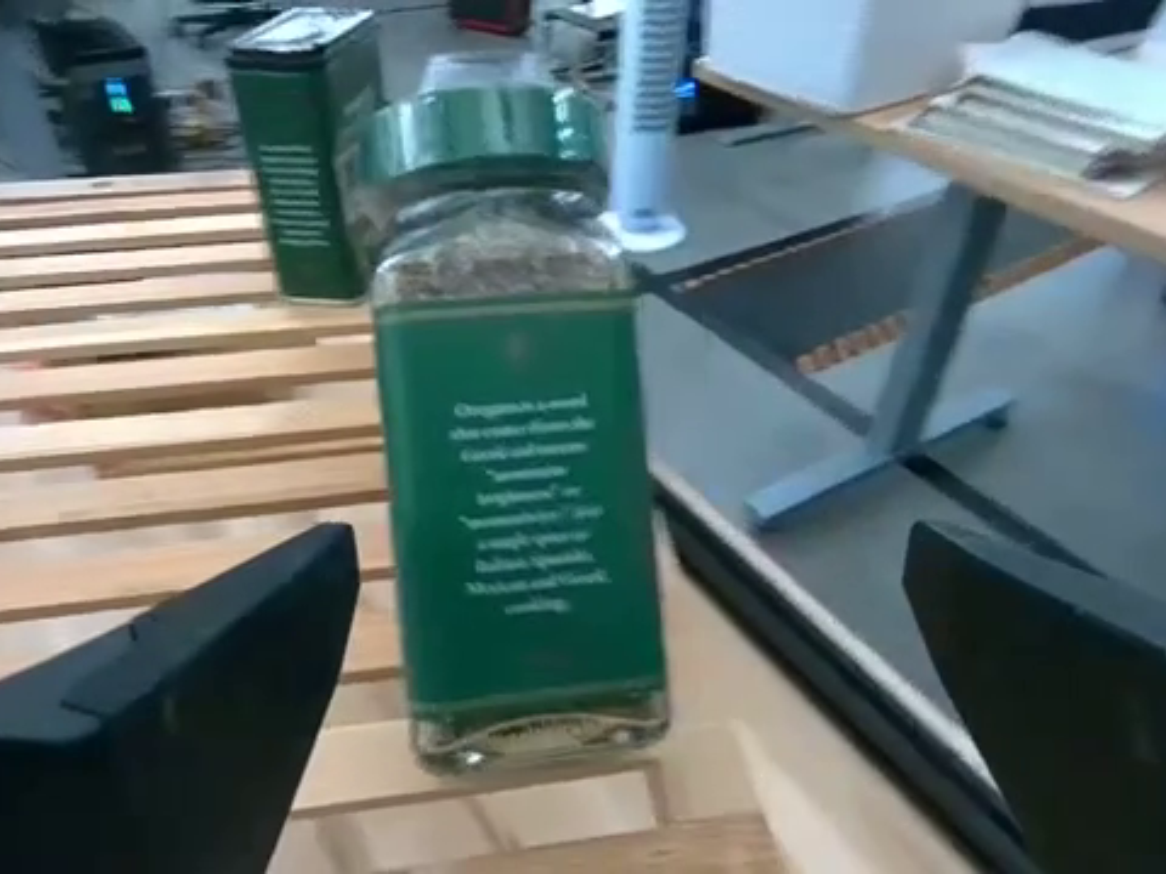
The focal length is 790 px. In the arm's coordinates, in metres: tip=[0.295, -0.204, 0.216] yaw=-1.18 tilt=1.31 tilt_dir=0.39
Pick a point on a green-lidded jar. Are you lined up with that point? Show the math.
Green-lidded jar: at (513, 438)
Spot straight below the gripper: (626, 670)
Error right in the image ≈ -0.016 m
Error up in the image ≈ 0.021 m
Image right, in the arm's axes = (cos(yaw), sin(yaw)) = (cos(-1.18), sin(-1.18)) = (0.381, -0.925)
Image up, in the arm's axes = (-sin(yaw), cos(yaw)) = (0.925, 0.381)
Move = error right · image right + error up · image up = -0.016 · (0.381, -0.925) + 0.021 · (0.925, 0.381) = (0.013, 0.023) m
New position = tip + move = (0.295, -0.204) + (0.013, 0.023) = (0.308, -0.181) m
Length of the move = √(0.013² + 0.023²) = 0.026 m
Lined up (within 0.02 m)? 0.026 ≥ 0.02, so no
